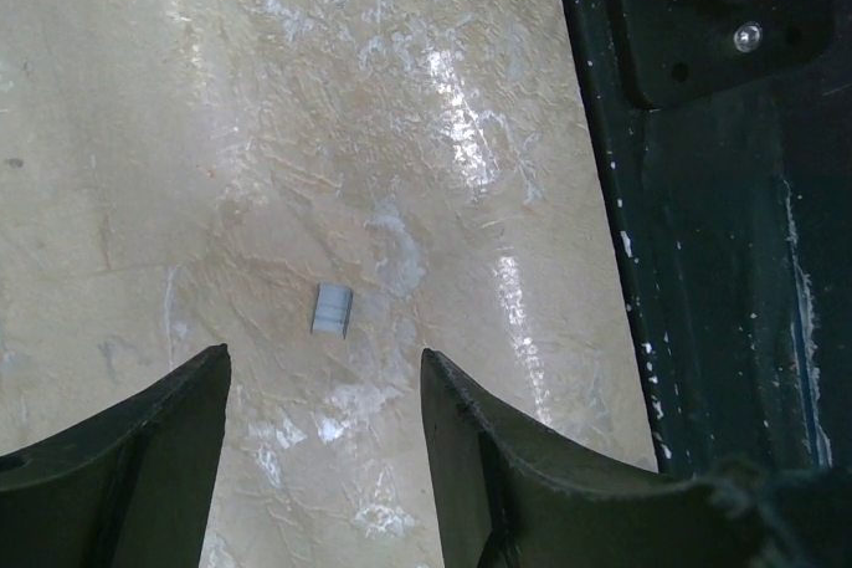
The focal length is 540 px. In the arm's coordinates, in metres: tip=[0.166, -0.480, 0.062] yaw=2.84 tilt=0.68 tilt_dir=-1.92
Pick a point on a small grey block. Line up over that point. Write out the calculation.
Small grey block: pixel (335, 295)
Where the gripper would land: (324, 320)
Offset right in the picture ≈ 0.004 m
Offset up in the picture ≈ 0.008 m
Picture right, in the arm's axes = (cos(yaw), sin(yaw)) = (cos(2.84), sin(2.84)) = (-0.955, 0.297)
Picture up, in the arm's axes = (-sin(yaw), cos(yaw)) = (-0.297, -0.955)
Move = offset right × picture right + offset up × picture up = 0.004 × (-0.955, 0.297) + 0.008 × (-0.297, -0.955) = (-0.006, -0.006) m
New position = tip + move = (0.166, -0.480) + (-0.006, -0.006) = (0.160, -0.486) m
Distance to move = √((-0.006)² + (-0.006)²) = 0.008 m
Lined up already (within 0.02 m)? 0.008 < 0.02, so yes
